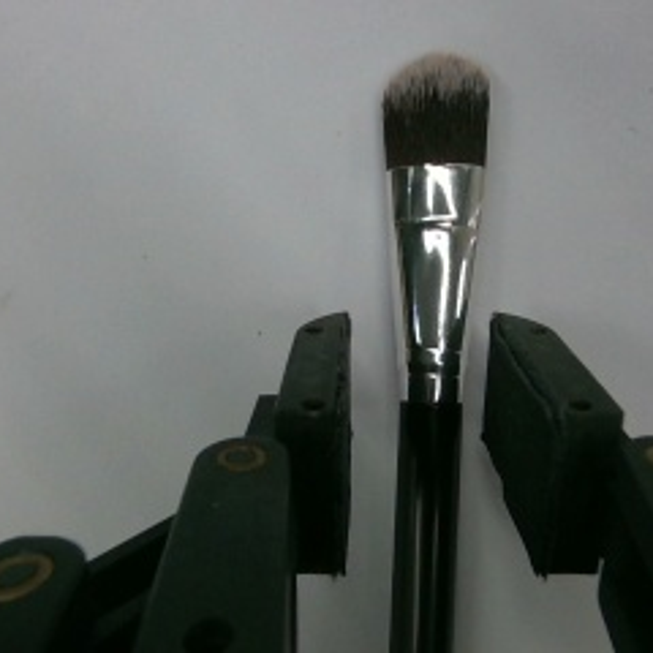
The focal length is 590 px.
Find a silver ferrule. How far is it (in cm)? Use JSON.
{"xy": [436, 191], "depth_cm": 9.3}
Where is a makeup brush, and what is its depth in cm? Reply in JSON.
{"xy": [436, 102], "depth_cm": 9.3}
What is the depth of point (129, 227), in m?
0.121
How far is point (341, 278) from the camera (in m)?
0.120
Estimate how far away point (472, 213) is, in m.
0.094
